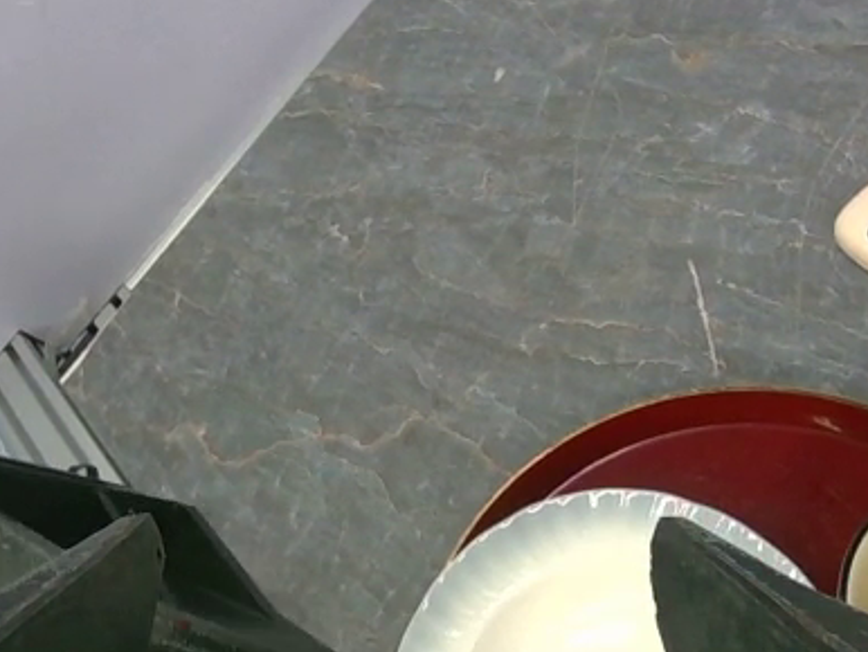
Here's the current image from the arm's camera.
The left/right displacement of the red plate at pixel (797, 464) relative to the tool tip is 0.18 meters right.
